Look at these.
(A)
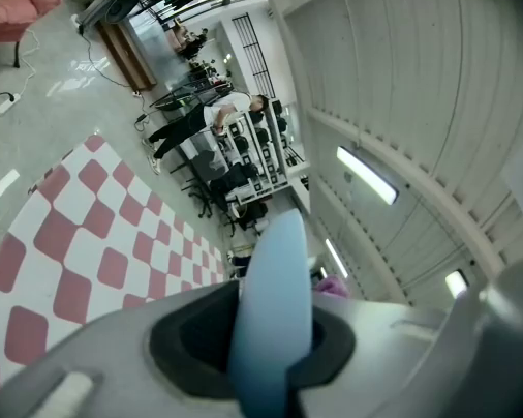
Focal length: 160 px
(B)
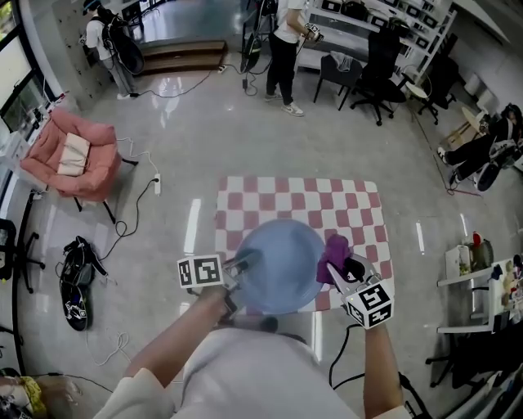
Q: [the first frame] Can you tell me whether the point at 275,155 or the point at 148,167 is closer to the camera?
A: point at 148,167
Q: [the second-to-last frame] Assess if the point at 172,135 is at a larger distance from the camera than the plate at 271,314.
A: yes
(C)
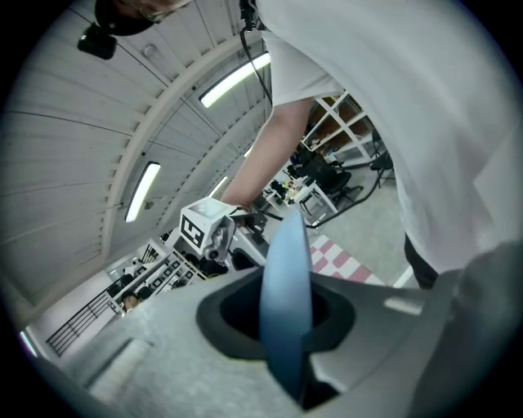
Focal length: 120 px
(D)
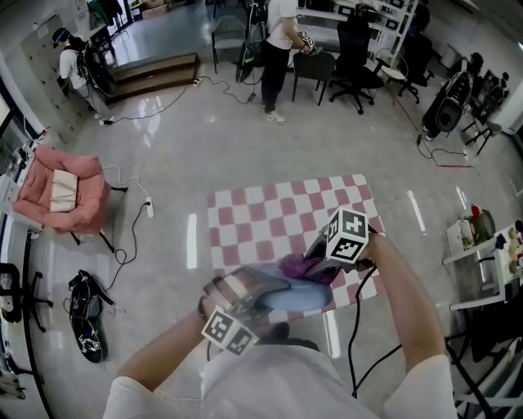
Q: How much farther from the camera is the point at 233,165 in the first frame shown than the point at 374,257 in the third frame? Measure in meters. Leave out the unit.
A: 1.50
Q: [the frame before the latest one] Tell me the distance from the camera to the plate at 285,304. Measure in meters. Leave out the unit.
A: 0.07
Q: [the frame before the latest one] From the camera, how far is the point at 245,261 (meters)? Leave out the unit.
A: 0.21
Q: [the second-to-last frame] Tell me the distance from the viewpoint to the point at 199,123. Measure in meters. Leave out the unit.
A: 1.94
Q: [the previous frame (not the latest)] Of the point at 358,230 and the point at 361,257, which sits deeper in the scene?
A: point at 358,230
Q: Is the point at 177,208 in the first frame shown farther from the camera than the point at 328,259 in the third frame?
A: yes
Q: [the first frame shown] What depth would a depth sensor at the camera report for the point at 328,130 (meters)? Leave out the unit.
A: 2.93
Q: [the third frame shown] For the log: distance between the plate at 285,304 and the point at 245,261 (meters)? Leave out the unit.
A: 0.16
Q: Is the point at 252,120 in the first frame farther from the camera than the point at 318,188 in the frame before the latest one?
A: yes
